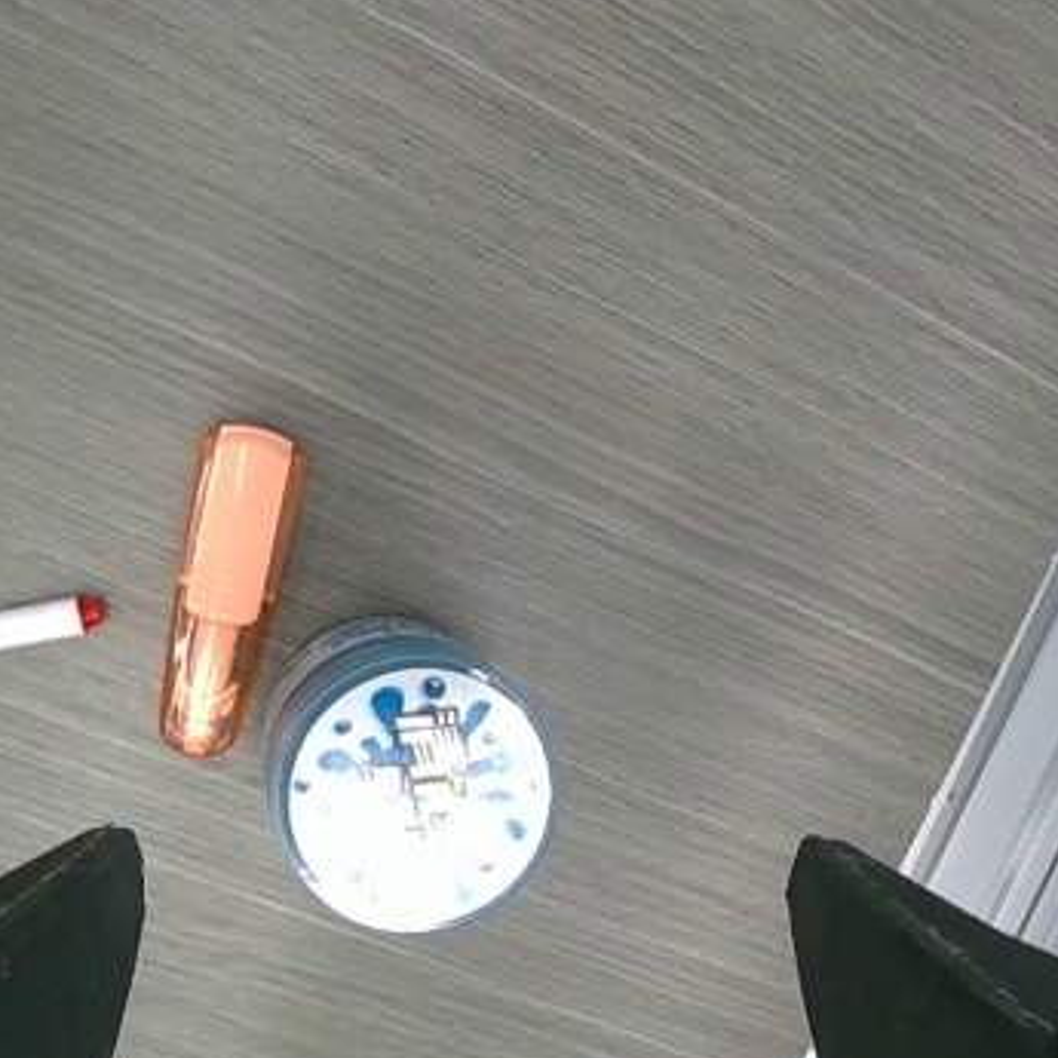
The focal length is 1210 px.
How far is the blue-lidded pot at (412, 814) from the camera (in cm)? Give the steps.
True size ≈ 6.4 cm
Edge pixels: (271, 754), (554, 811)
Size in pixels = √((554 − 271)² + (811 − 754)²) = 289 px
Distance from the camera = focal length × true size ÷ size in pixels = 1210 × 6.4 ÷ 289 = 26.8 cm
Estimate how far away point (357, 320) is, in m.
0.308
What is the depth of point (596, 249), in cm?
31.6
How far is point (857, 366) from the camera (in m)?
0.336
